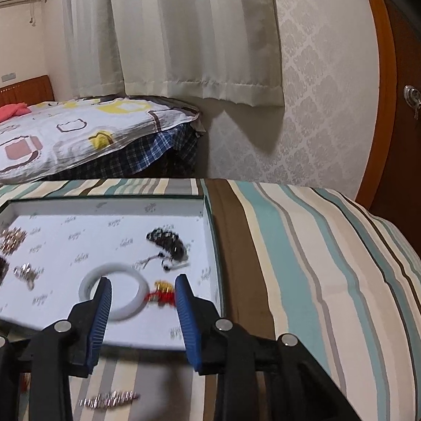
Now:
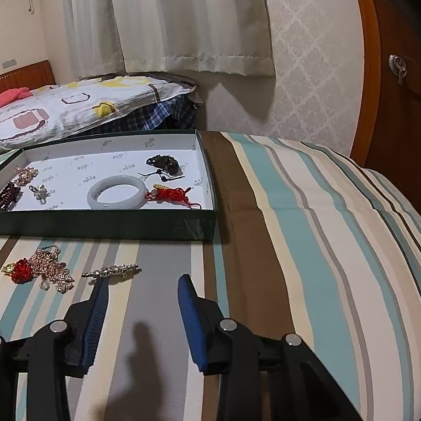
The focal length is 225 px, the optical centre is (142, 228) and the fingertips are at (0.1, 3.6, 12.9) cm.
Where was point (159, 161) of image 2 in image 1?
[161, 241]
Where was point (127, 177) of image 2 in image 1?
[125, 266]
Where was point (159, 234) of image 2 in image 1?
[160, 356]
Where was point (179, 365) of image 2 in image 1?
out of view
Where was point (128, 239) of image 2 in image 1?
[126, 356]
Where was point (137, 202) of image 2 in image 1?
[136, 306]
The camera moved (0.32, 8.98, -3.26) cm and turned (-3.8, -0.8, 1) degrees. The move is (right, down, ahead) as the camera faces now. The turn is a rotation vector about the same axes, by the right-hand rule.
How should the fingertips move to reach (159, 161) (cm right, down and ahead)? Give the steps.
In image 1: (161, 241)
Lens distortion: small
Corrected for the turn = (161, 241) rotated by (3.8, 0.8, -1) degrees = (164, 226)
Disparity in y = 226 - 161 = 65 px
Pixels from centre = 226 - 228 = -2 px
Depth = (focal length × move down - pixels from centre × move ahead) / disparity = (225 × 8.98 - (-2) × (-3.26)) / 65 = (2020.5 - 6.52) / 65 = 2013.98 / 65 = 31.0 cm
Right of the camera ≈ 2.4 cm
Down from the camera ≈ -9.5 cm
Offset = (right, down, depth) - fingertips = (2.4, -9.5, 31.0) - (0.1, 3.6, 12.9) = (2.3, -13.1, 18.1) cm
If I closed now, would that point be between the fingertips? no
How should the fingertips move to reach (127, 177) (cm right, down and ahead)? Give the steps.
In image 1: (125, 266)
Lens distortion: small
Corrected for the turn = (125, 266) rotated by (3.8, 0.8, -1) degrees = (129, 251)
Disparity in y = 251 - 177 = 74 px
Pixels from centre = 251 - 228 = 23 px
Depth = (focal length × move down - pixels from centre × move ahead) / disparity = (225 × 8.98 - 23 × (-3.26)) / 74 = (2020.5 - (-74.98)) / 74 = 2095.48 / 74 = 28.3 cm
Right of the camera ≈ -1.8 cm
Down from the camera ≈ -6.6 cm
Offset = (right, down, depth) - fingertips = (-1.8, -6.6, 28.3) - (0.1, 3.6, 12.9) = (-1.9, -10.2, 15.4) cm
If I closed now, would that point be between the fingertips? no
